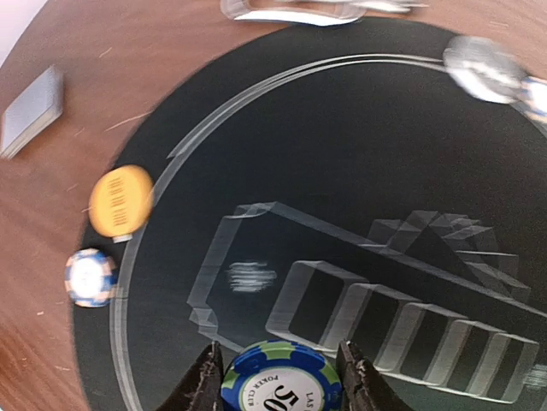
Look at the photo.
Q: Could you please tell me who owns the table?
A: Sorry, I can't tell from the photo
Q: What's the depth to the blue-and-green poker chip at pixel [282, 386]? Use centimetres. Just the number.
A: 7.9
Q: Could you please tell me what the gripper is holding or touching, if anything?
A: A poker chip
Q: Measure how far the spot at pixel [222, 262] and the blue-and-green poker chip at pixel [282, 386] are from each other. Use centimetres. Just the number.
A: 9.6
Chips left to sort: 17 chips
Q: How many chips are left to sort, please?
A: 17 chips
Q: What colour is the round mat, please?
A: Black
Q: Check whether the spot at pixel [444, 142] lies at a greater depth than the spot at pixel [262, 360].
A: yes
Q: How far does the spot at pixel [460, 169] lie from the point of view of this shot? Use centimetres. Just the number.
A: 16.0
